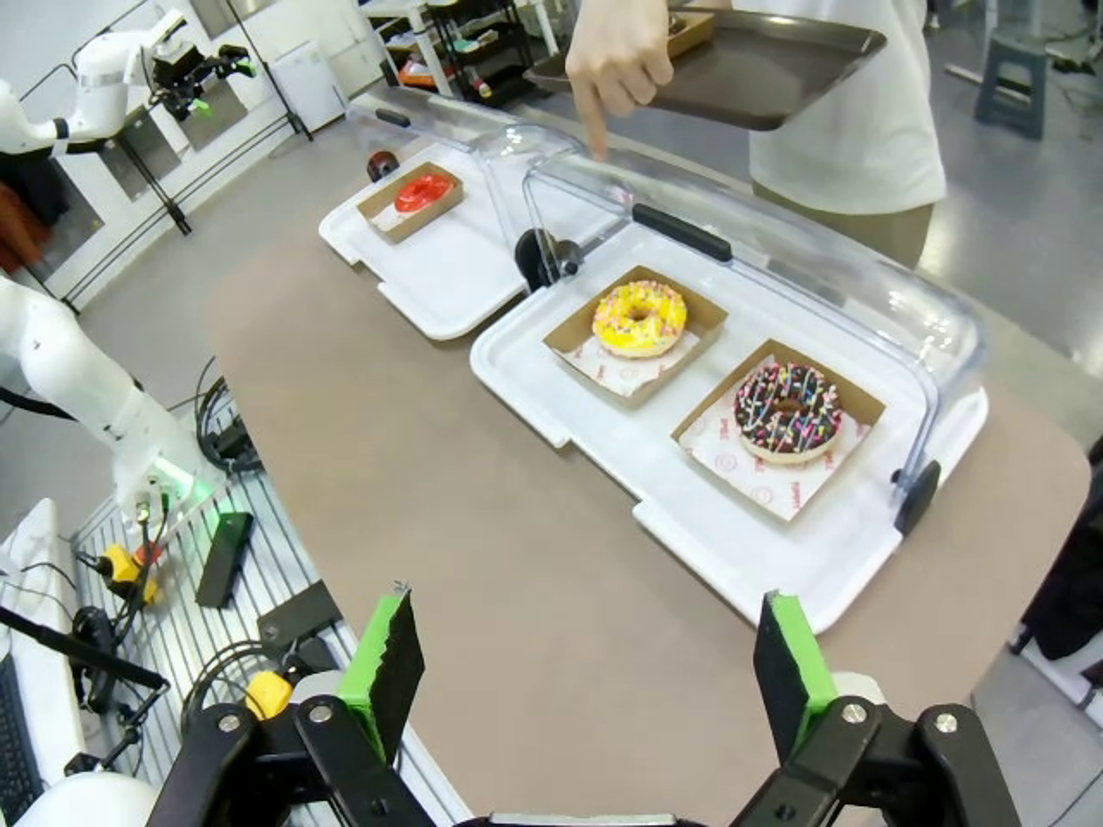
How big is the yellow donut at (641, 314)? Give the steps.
Real span ≈ 9.2 cm
Opposite edges: (593, 319), (685, 319)
Span in pixels = 685 − 593 = 92 px
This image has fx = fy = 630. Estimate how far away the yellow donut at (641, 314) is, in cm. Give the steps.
Distance = focal length × real span / span in pixels = 630 × 9.2 / 92 = 63.0 cm
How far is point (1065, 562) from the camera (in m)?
0.829
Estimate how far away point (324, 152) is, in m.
3.342
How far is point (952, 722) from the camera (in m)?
0.079
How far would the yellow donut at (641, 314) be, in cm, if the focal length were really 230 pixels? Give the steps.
Distance = focal length × real span / span in pixels = 230 × 9.2 / 92 = 23.0 cm
